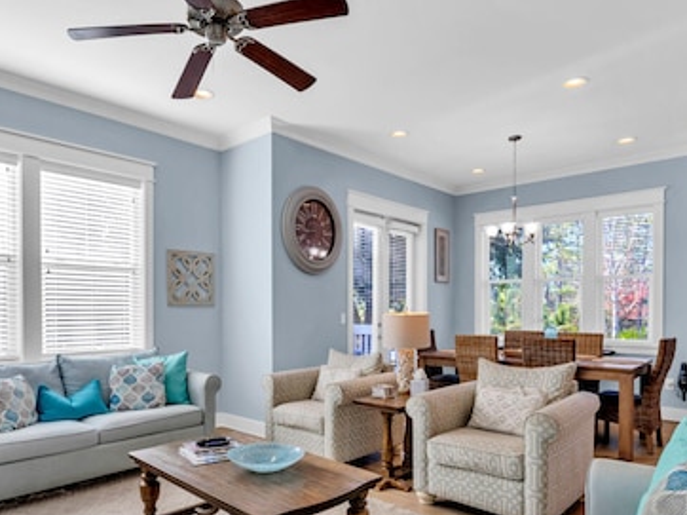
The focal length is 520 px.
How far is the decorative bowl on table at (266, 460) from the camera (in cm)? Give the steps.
Endpoints: (227, 455), (304, 455)
Real span: about 36.5 cm
Span in pixels = 304 - 227 = 77 px
Depth = focal length * real span / span in pixels = 520 * 36.5 / 77 = 246.5 cm
